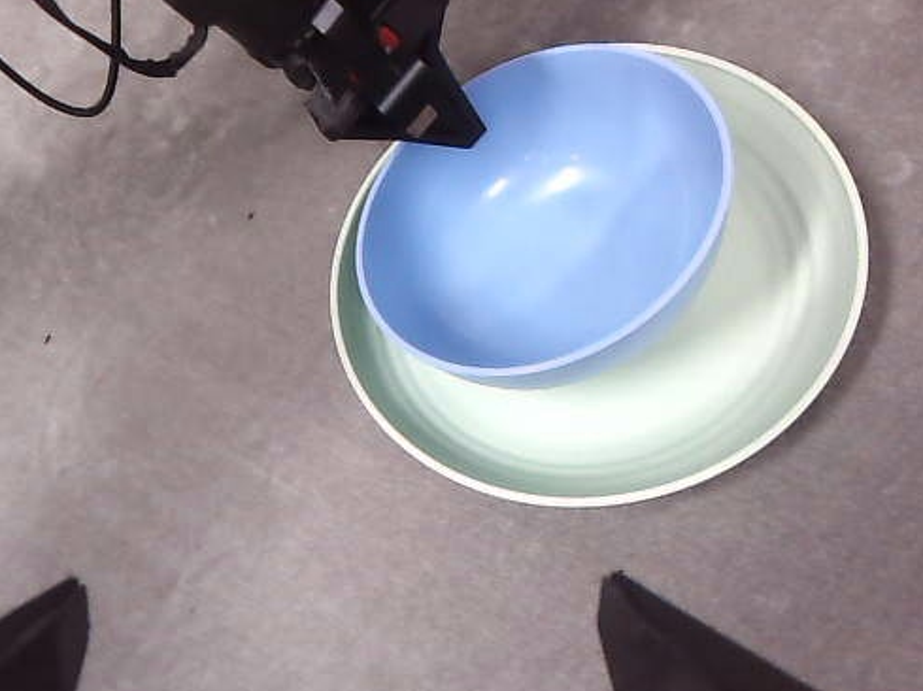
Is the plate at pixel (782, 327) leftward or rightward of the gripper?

Right

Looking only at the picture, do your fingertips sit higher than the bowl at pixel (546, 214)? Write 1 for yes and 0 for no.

0

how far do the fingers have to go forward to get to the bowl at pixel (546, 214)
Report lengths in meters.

0.26 meters

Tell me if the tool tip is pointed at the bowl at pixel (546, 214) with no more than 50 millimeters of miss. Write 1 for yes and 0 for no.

0

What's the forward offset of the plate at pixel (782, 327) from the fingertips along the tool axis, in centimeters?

20 centimeters

